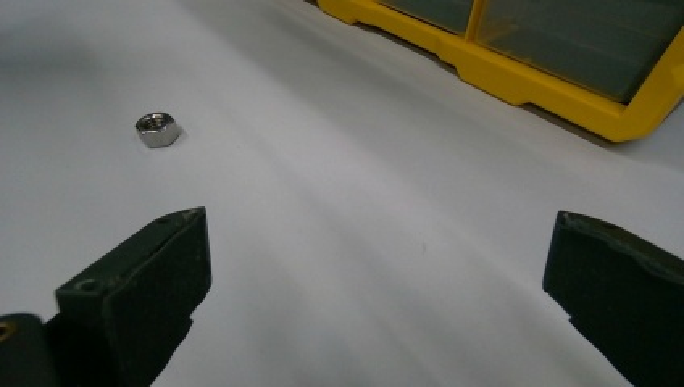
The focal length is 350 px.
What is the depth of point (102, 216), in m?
0.180
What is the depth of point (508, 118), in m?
0.244
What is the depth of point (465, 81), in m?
0.277
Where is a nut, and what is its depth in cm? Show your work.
Location: (157, 128)
Endpoints: (143, 116), (170, 143)
Apparent span = sqrt((170 - 143)^2 + (143 - 116)^2) = 38 px
Physical span ≈ 2.3 cm
Depth = focal length * physical span / apparent span = 350 * 2.3 / 38 = 21.2 cm
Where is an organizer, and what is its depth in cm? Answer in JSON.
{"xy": [578, 57], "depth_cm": 22.1}
